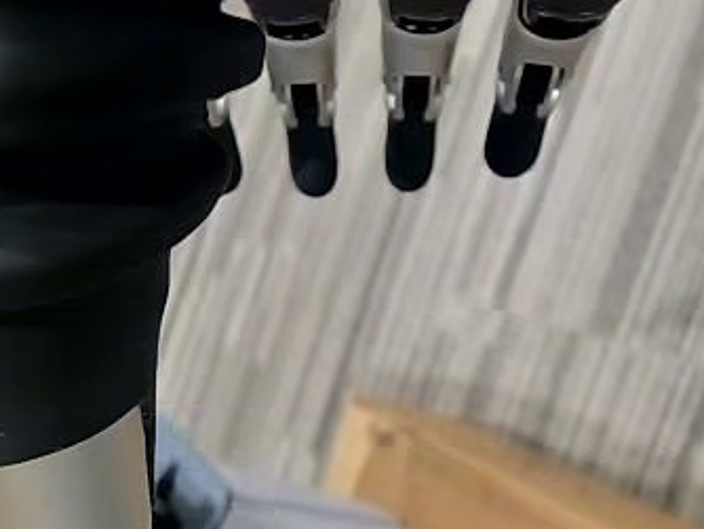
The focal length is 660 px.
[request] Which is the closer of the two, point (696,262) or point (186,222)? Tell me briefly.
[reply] Point (186,222).
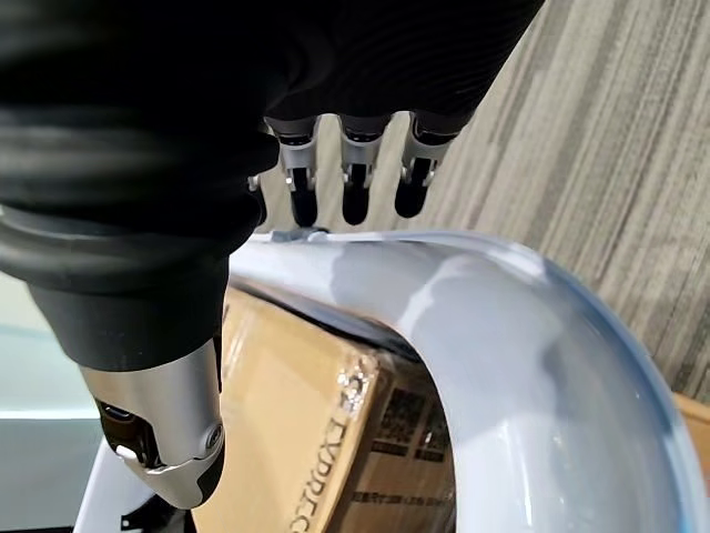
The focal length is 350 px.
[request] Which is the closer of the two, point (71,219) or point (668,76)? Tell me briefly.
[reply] Point (71,219).
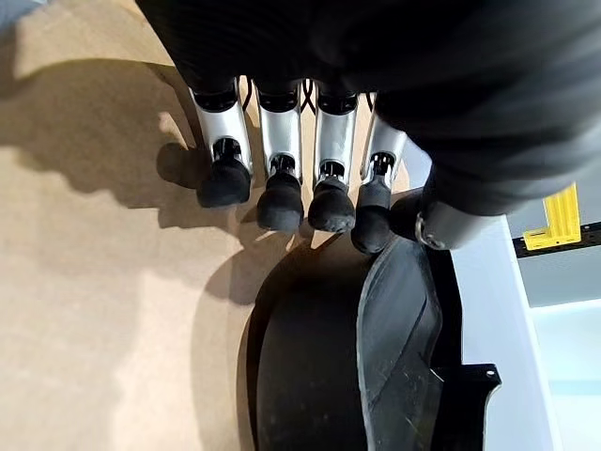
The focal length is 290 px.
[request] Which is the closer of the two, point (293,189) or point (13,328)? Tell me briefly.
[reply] Point (13,328).
